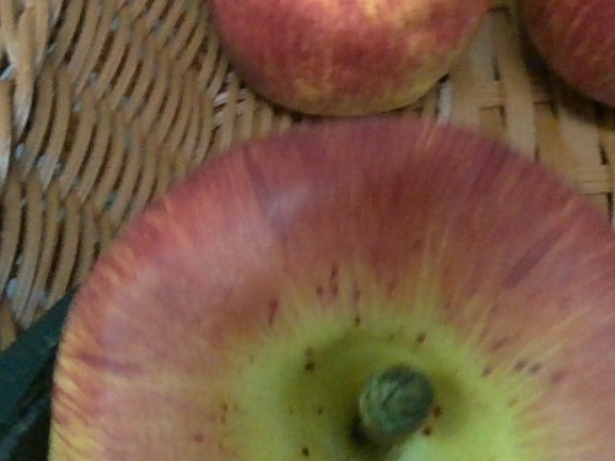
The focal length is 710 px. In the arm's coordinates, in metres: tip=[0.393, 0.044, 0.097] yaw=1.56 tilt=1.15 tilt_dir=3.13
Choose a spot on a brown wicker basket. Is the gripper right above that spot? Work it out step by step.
Brown wicker basket: pixel (98, 89)
Going straight down, the gripper lands at: (333, 293)
Gap right in the image ~ -0.046 m
Gap up in the image ~ 0.057 m
Image right, in the arm's axes = (cos(yaw), sin(yaw)) = (cos(1.56), sin(1.56)) = (0.011, 1.000)
Image up, in the arm's axes = (-sin(yaw), cos(yaw)) = (-1.000, 0.011)
Move = gap right * image right + gap up * image up = -0.046 * (0.011, 1.000) + 0.057 * (-1.000, 0.011) = (-0.058, -0.045) m
Target = tip + move = (0.393, 0.044) + (-0.058, -0.045) = (0.335, -0.001) m
Distance to move = sqrt((-0.058)**2 + (-0.045)**2) = 0.073 m
Lined up (within 0.02 m)? 0.073 >= 0.02, so no
